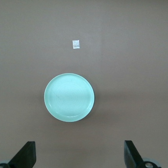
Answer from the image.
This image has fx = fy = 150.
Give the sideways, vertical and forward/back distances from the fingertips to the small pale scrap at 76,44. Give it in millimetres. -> 36 mm to the left, 182 mm up and 397 mm forward, gripper frame.
